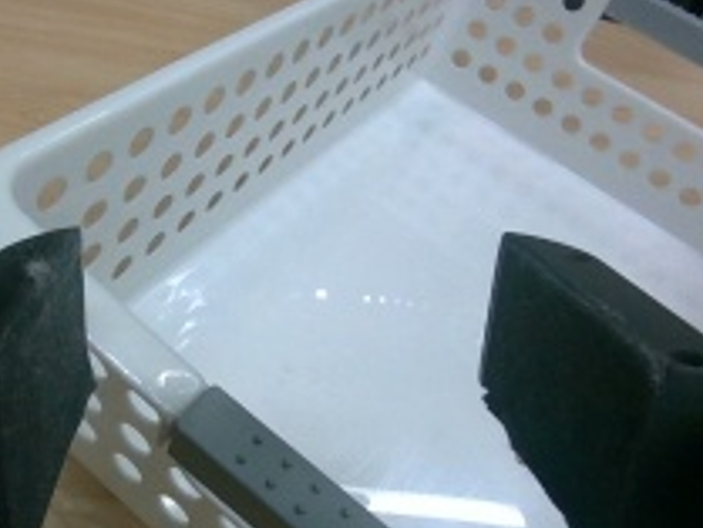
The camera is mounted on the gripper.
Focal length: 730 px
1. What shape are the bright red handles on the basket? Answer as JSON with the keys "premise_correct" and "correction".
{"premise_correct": false, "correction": "The handles are grey, not bright red."}
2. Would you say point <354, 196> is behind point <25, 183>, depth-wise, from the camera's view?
yes
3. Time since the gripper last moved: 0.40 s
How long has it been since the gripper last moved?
It has been 0.40 s since the gripper last moved.
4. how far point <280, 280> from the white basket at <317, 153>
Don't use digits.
three inches
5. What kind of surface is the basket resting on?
It is resting on a light brown surface that looks like wood.
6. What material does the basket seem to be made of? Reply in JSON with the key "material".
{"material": "plastic"}
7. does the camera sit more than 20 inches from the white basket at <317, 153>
no
